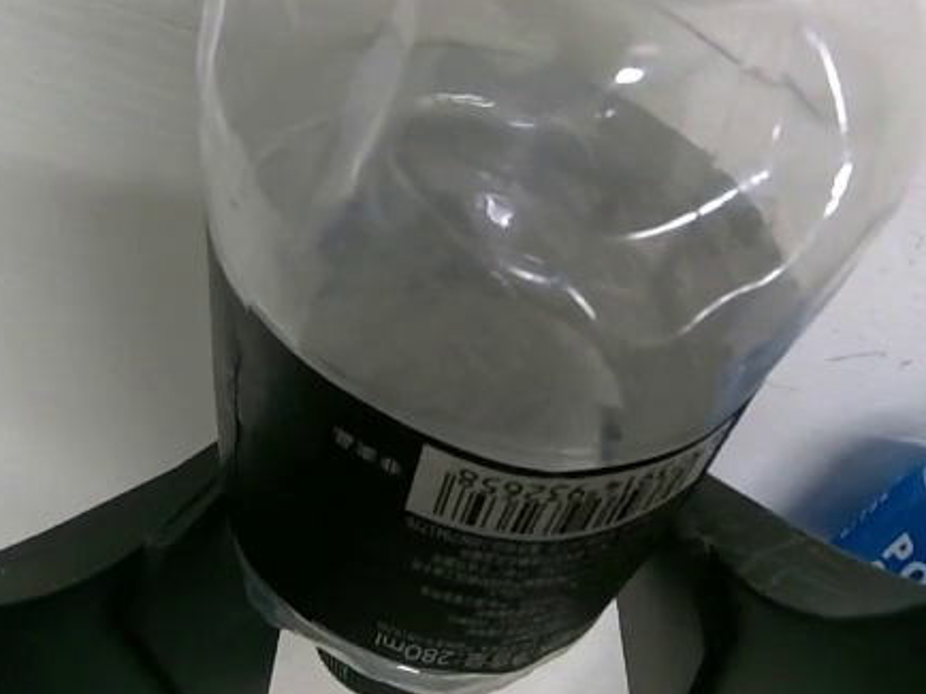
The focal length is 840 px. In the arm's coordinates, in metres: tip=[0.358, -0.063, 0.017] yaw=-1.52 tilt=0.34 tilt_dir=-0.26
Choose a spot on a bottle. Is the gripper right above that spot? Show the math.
Bottle: pixel (557, 77)
Spot straight below the gripper: (453, 424)
Error right in the image ≈ 0.015 m
Error up in the image ≈ 0.062 m
Image right, in the arm's axes = (cos(yaw), sin(yaw)) = (cos(-1.52), sin(-1.52)) = (0.051, -0.999)
Image up, in the arm's axes = (-sin(yaw), cos(yaw)) = (0.999, 0.051)
Move = error right × image right + error up × image up = 0.015 × (0.051, -0.999) + 0.062 × (0.999, 0.051) = (0.063, -0.012) m
Target = tip + move = (0.358, -0.063) + (0.063, -0.012) = (0.421, -0.075) m
Distance to move = √(0.063² + (-0.012)²) = 0.064 m
Lined up (within 0.02 m)? 0.064 ≥ 0.02, so no
